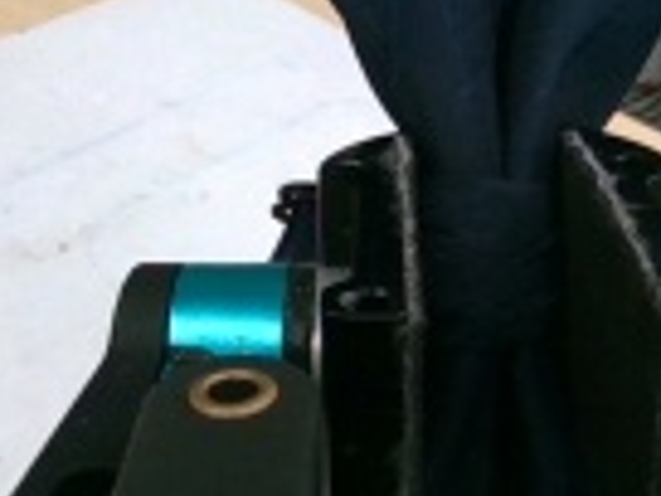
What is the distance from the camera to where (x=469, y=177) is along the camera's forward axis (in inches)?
4.08

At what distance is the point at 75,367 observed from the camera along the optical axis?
40.0cm

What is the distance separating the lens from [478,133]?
0.340 feet

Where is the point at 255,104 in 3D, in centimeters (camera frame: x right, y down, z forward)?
(-3.8, -7.4, 53.8)

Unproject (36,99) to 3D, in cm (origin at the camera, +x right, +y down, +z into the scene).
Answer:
(-15.1, -7.7, 54.9)

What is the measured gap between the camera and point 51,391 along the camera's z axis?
0.391 meters

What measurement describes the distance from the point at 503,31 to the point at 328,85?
445 mm

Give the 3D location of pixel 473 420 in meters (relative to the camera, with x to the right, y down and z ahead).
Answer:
(0.014, 0.016, 0.101)

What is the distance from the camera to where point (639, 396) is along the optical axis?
8.2cm

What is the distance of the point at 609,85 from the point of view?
0.110 metres

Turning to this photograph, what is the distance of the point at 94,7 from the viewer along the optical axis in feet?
2.063

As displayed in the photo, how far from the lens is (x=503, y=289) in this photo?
0.104m

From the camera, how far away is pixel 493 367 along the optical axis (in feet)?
0.340
